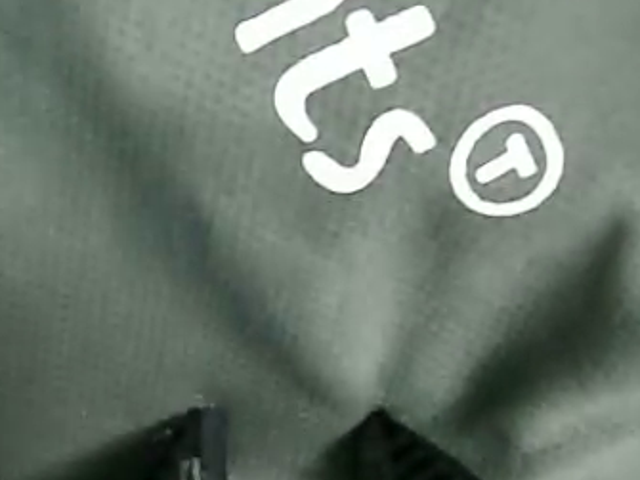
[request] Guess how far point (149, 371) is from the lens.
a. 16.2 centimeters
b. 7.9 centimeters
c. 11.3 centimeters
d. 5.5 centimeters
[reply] c
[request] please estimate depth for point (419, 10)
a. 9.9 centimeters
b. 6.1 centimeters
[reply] a
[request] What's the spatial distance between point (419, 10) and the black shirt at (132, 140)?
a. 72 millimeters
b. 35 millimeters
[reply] b
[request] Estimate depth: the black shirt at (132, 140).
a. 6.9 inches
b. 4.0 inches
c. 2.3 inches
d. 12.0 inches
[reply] b
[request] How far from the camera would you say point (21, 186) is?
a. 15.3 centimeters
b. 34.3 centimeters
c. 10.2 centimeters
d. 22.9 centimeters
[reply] c
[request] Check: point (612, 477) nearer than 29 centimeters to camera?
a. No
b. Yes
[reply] b
